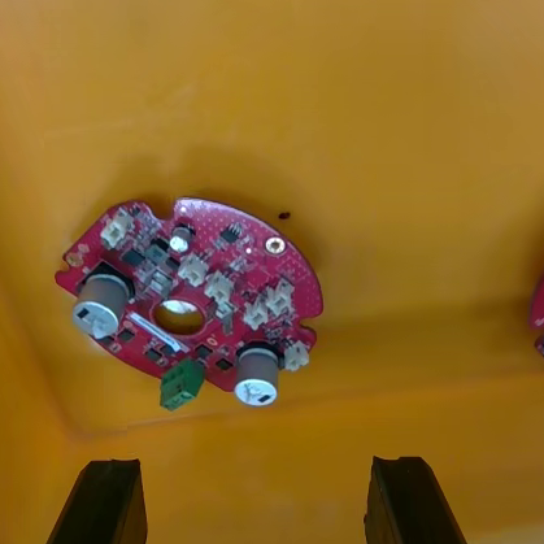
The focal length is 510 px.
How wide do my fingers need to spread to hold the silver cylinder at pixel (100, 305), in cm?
1.5 cm
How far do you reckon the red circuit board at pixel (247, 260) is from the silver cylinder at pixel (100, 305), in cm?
5.0 cm
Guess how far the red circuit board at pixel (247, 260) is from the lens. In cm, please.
16.9 cm
